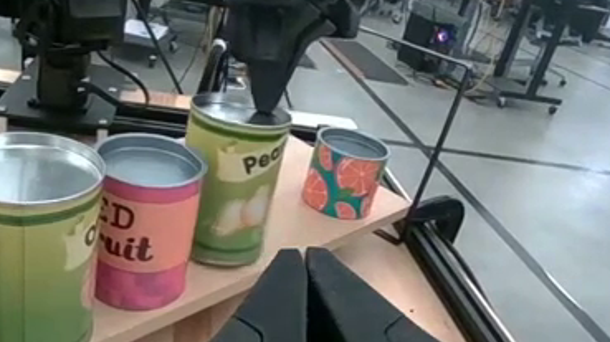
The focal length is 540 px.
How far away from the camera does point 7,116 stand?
0.535 m

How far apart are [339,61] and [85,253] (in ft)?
14.722

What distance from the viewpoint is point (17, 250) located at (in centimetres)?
21.2

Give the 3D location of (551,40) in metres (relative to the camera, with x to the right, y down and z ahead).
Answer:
(2.023, -1.082, 4.702)

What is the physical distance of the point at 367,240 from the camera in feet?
1.734

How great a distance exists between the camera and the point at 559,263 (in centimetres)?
242.5

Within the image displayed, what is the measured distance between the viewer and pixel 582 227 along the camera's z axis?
2828mm

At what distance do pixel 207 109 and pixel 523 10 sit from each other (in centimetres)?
473.6

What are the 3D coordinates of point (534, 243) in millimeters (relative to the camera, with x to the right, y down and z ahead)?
(1027, 330, 2534)

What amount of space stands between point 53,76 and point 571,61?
5528 millimetres

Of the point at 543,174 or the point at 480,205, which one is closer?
the point at 480,205

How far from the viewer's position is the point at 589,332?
199.3cm

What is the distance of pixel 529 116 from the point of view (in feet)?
14.921

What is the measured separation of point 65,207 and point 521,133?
4259 millimetres

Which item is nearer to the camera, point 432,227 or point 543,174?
point 432,227

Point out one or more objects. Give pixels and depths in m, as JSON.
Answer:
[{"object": "can", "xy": [242, 189], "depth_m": 0.337}]

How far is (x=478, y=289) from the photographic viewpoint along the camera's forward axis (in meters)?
0.480

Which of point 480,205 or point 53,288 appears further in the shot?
point 480,205
